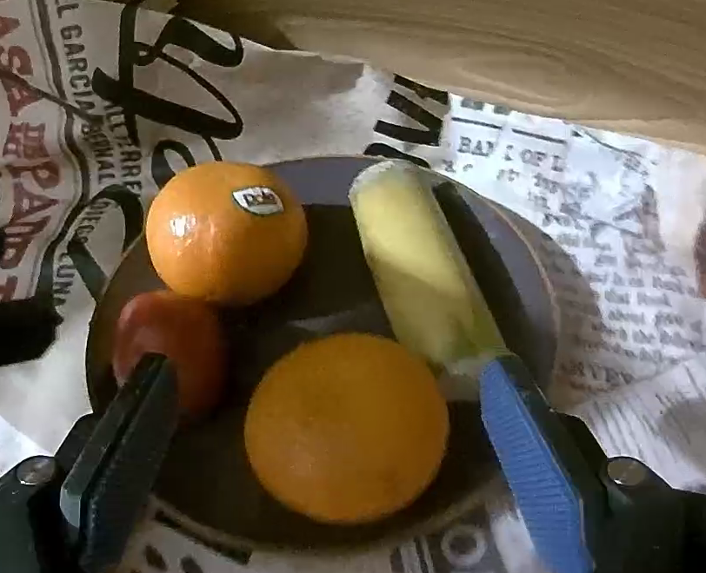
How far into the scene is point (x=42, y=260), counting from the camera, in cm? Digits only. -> 26.4
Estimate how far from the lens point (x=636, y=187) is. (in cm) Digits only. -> 26.9
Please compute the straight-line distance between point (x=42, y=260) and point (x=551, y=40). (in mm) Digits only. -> 301
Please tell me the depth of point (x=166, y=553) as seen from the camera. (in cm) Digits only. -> 17.4
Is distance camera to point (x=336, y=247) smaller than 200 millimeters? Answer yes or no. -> No
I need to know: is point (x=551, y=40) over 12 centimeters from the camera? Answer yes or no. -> Yes
